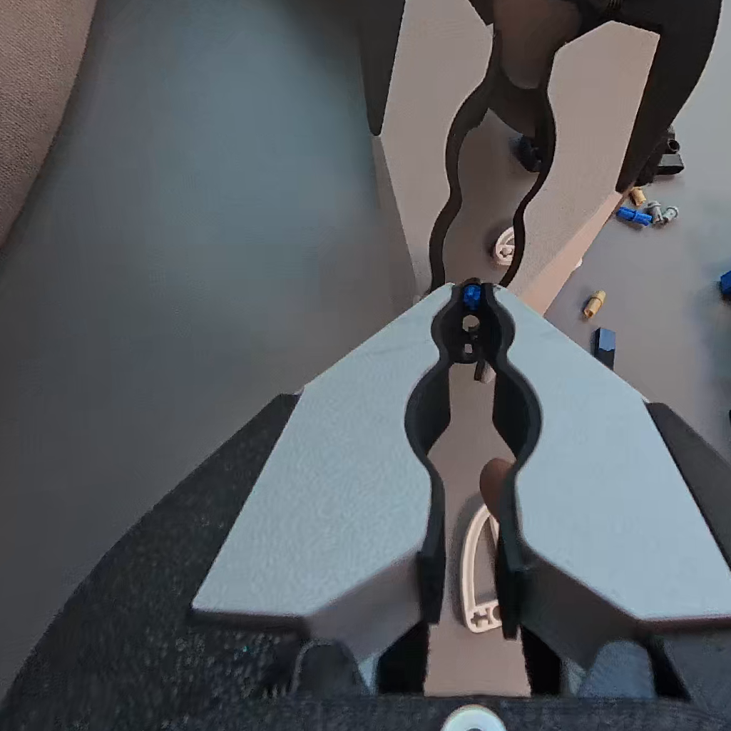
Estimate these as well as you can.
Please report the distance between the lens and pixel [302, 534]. It's roughly 3 in from the lens.
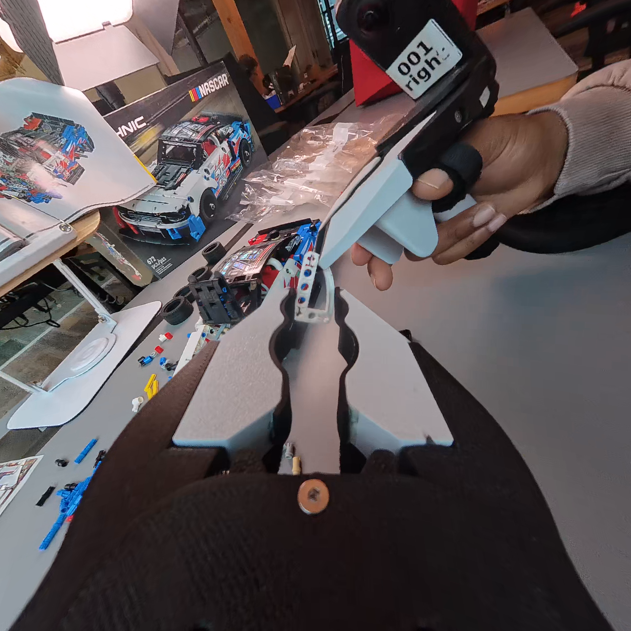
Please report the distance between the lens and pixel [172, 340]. It's roughly 15 in from the lens.
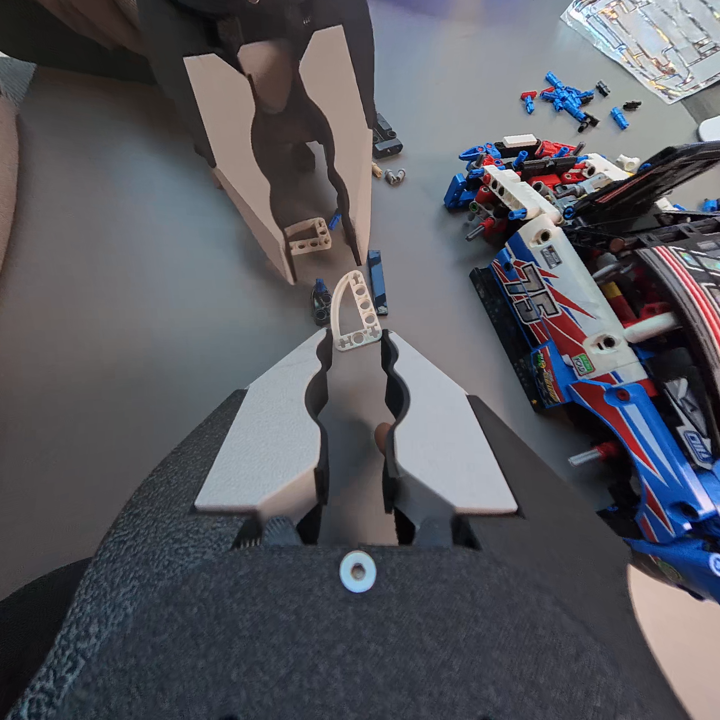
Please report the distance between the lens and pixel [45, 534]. It's roughly 5 in from the lens.
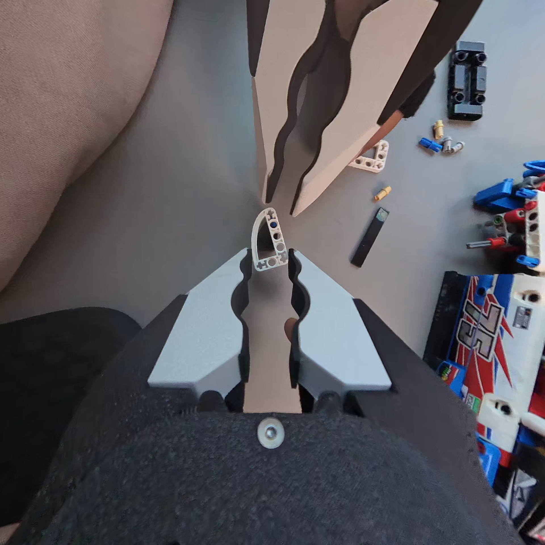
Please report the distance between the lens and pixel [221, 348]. It's roughly 3 in from the lens.
